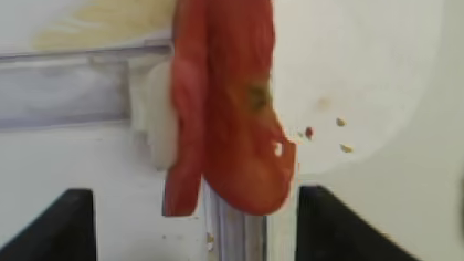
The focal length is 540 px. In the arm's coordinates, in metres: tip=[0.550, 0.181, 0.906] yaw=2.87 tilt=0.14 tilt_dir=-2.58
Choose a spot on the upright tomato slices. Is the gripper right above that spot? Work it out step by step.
Upright tomato slices: pixel (228, 126)
Going straight down, the gripper lands at: (174, 124)
Error right in the image ≈ 0.020 m
Error up in the image ≈ -0.003 m
Image right, in the arm's axes = (cos(yaw), sin(yaw)) = (cos(2.87), sin(2.87)) = (-0.963, 0.268)
Image up, in the arm's axes = (-sin(yaw), cos(yaw)) = (-0.268, -0.963)
Move = error right × image right + error up × image up = 0.020 × (-0.963, 0.268) + (-0.003) × (-0.268, -0.963) = (-0.018, 0.008) m
Goal = tip + move = (0.550, 0.181) + (-0.018, 0.008) = (0.532, 0.189) m
Length of the move = √((-0.018)² + 0.008²) = 0.01970 m
Lined up (within 0.02 m)? 0.01970 < 0.02, so yes
